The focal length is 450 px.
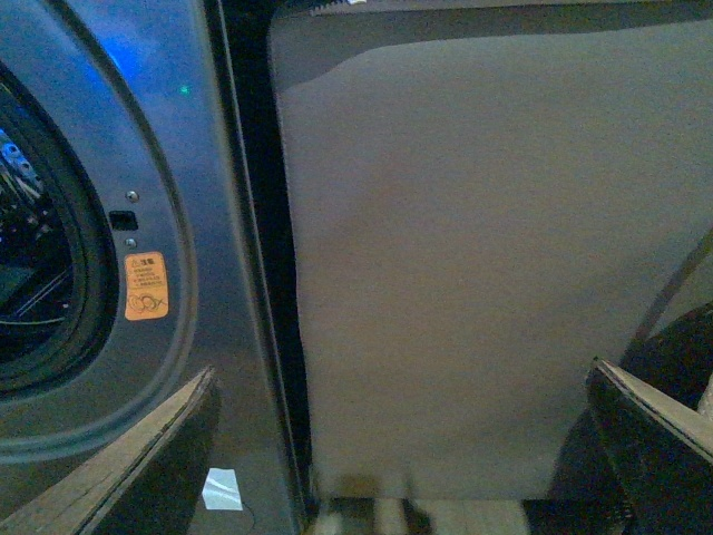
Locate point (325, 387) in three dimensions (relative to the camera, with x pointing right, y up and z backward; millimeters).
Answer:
(-31, -113, -438)

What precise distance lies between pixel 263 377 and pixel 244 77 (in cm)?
24.8

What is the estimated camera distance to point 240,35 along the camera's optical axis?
281 mm

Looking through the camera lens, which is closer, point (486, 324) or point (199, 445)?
point (199, 445)

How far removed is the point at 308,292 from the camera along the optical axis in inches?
14.87

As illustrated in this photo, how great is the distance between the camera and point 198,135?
11.30 inches

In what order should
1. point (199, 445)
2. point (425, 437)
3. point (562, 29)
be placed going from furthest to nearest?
point (425, 437) > point (562, 29) > point (199, 445)

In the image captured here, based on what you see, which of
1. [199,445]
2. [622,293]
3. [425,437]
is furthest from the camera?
[425,437]

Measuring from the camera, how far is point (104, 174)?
304mm

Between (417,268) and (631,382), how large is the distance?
0.267 m

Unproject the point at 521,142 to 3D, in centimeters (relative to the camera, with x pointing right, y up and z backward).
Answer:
(11.1, 8.8, -29.6)

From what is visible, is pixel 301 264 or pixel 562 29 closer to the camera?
pixel 562 29

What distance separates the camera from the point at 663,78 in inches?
10.80

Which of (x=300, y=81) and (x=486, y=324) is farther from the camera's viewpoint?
(x=486, y=324)

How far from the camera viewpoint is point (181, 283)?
0.350m

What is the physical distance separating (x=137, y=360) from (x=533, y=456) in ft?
1.361

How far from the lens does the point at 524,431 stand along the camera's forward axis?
1.496ft

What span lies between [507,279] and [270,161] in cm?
20.7

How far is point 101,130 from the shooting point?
0.944 ft

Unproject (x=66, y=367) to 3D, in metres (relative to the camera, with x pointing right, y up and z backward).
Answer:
(-0.272, -0.088, -0.411)

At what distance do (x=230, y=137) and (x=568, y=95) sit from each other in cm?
22.1

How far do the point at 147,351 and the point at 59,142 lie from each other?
7.23 inches

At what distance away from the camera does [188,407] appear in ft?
0.280
